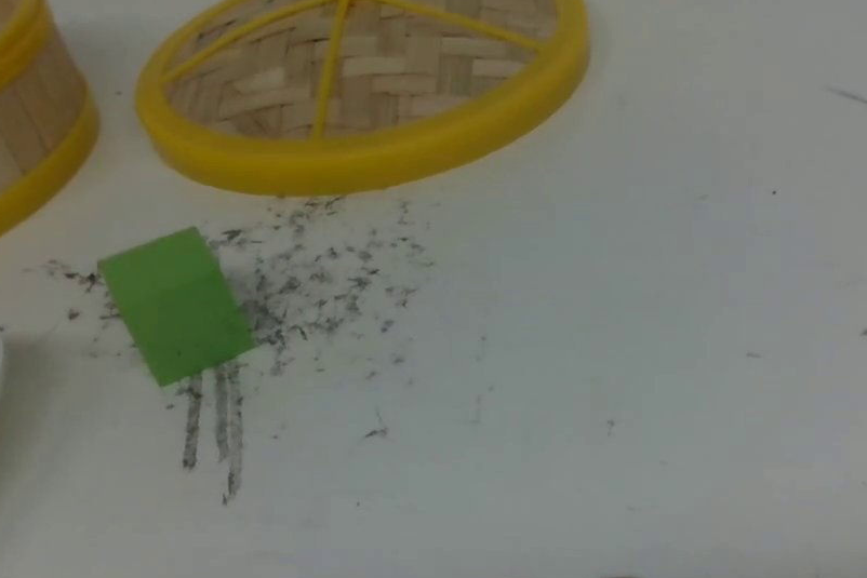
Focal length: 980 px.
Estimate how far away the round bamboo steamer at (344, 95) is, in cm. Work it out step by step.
Real size ≈ 20.7 cm
Edges: (136, 95), (569, 95)
Size in pixels = 569 - 136 = 433 px
Distance = focal length * real size / size in pixels = 980 * 20.7 / 433 = 46.8 cm
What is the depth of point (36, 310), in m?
0.38
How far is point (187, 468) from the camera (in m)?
0.31
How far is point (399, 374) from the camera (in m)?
0.33
